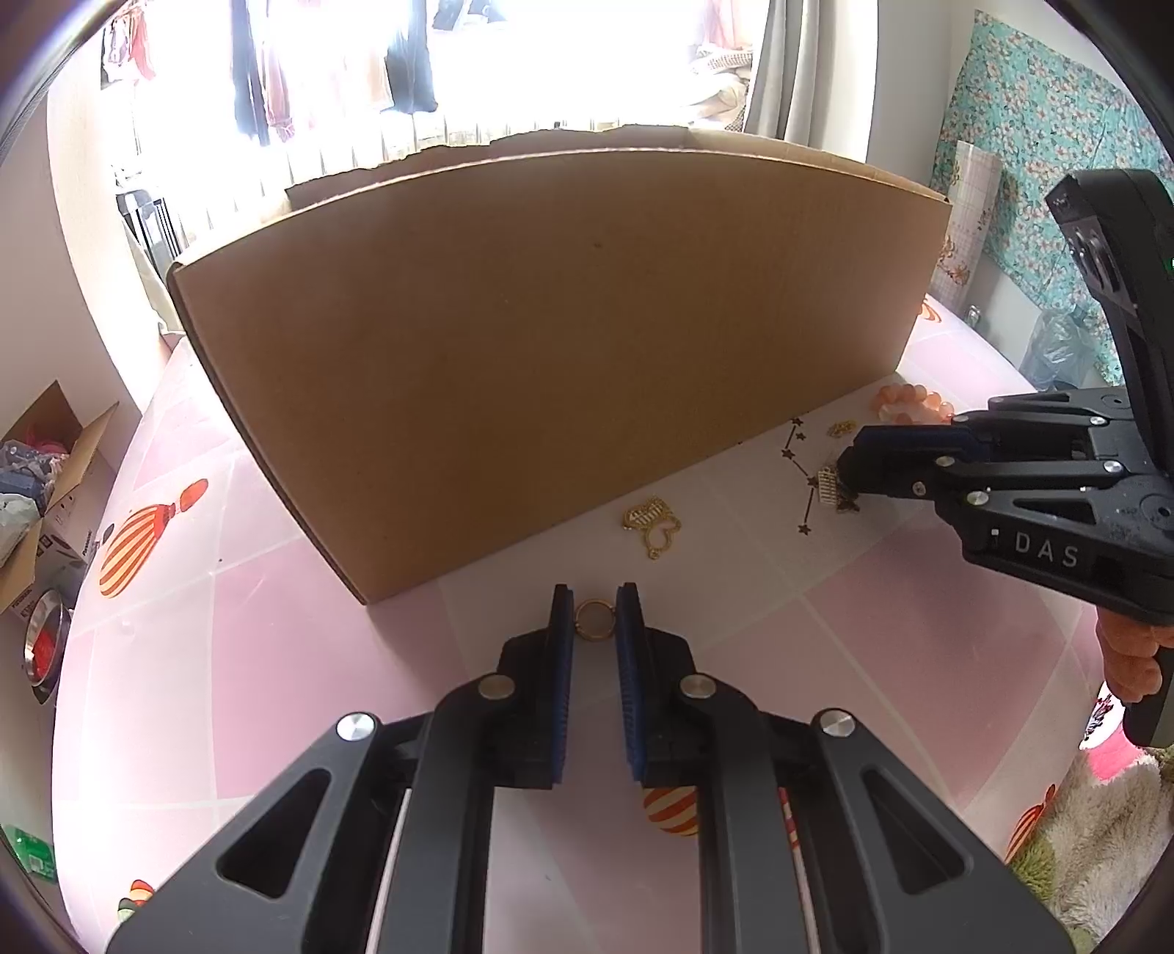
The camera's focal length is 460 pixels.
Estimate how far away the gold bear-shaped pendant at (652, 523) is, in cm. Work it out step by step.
Actual size ≈ 2.0 cm
Endpoints: (636, 505), (671, 546)
Apparent size = √((671 - 636)² + (546 - 505)²) = 54 px
Depth = focal length · actual size / apparent size = 460 · 2.0 / 54 = 17.0 cm
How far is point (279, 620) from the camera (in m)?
0.13
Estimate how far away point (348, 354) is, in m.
0.08
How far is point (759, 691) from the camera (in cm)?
11.8
